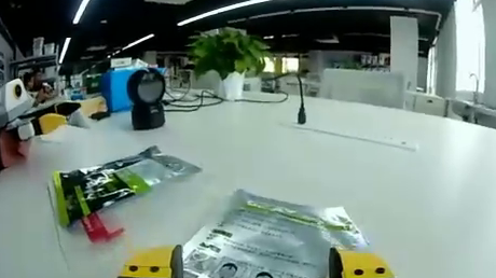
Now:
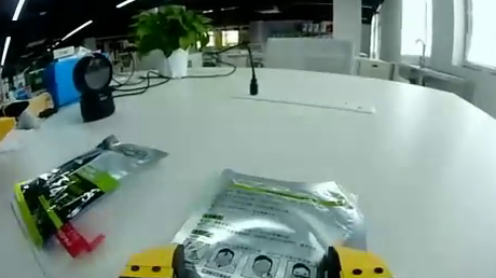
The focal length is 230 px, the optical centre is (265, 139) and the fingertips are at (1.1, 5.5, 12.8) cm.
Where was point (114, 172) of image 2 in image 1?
[149, 179]
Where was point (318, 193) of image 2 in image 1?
[326, 217]
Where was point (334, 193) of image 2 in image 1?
[342, 218]
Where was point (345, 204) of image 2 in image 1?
[352, 229]
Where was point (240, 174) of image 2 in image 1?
[254, 195]
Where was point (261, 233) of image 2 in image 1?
[266, 251]
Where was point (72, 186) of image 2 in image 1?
[108, 184]
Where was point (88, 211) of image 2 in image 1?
[116, 207]
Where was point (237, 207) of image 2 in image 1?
[246, 226]
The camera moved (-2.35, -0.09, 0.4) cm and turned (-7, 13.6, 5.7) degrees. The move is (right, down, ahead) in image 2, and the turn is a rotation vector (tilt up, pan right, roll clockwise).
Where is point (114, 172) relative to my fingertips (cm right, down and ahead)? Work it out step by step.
In image 1: (149, 179)
Lens distortion: too large to triangulate
Estimated depth ≈ 17.6 cm
Right of the camera ≈ -13.9 cm
Down from the camera ≈ 3.1 cm
From the fingertips = (right, down, depth) − fingertips = (-13.9, 3.1, 17.6) − (1.1, 5.5, 12.8) = (-15.0, -2.4, 4.8) cm
Between the fingers? no
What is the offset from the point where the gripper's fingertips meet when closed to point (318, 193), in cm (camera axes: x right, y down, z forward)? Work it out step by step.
In image 1: (326, 217)
Lens distortion: too large to triangulate
Estimated depth ≈ 17.1 cm
Right of the camera ≈ 4.1 cm
Down from the camera ≈ 4.2 cm
From the fingertips = (right, down, depth) − fingertips = (4.1, 4.2, 17.1) − (1.1, 5.5, 12.8) = (3.0, -1.3, 4.3) cm
Between the fingers? no
